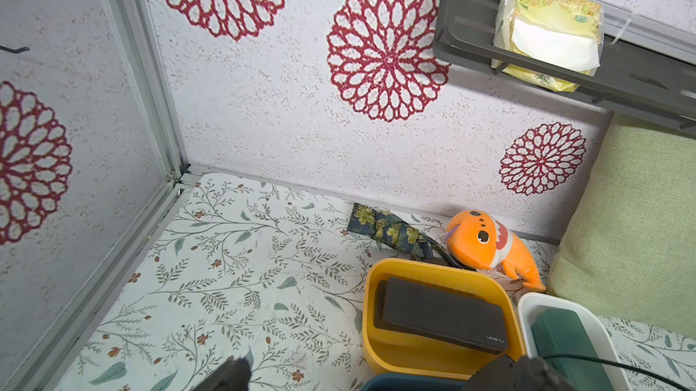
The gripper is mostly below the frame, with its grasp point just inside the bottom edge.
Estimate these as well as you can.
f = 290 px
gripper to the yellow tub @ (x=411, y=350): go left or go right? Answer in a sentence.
To reach the yellow tub @ (x=411, y=350), the hand has to go right.
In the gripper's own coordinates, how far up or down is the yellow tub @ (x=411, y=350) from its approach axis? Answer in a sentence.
In the tool frame, the vertical correction needed to align with the yellow tub @ (x=411, y=350) is 29.1 cm down.
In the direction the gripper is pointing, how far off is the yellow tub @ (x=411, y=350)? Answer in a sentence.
Measured along the approach axis, the fingertips are short of the yellow tub @ (x=411, y=350) by 24.3 cm.
